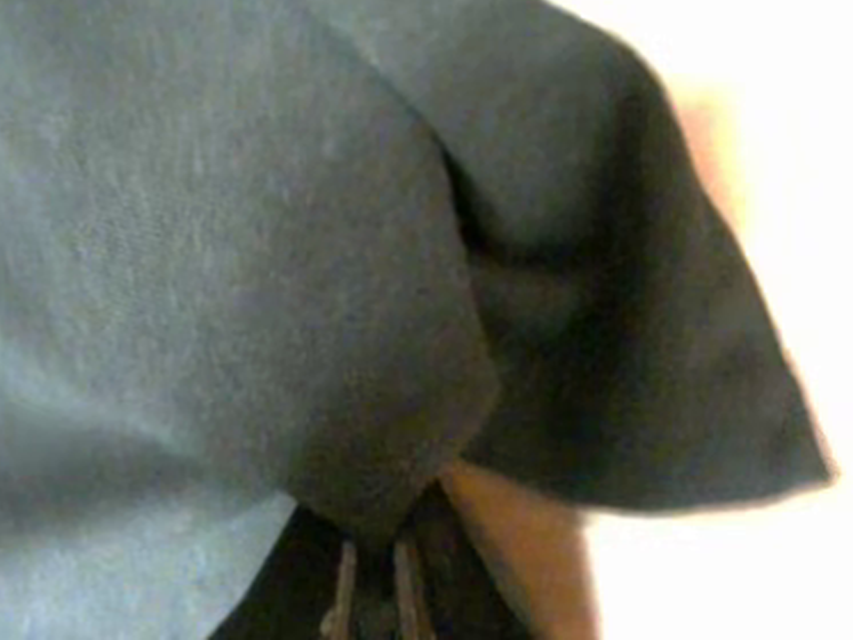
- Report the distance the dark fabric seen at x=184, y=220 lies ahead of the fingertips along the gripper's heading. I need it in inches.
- 1.9 in more.
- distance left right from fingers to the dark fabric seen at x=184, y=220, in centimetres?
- About 3.4 cm to the left, I think.
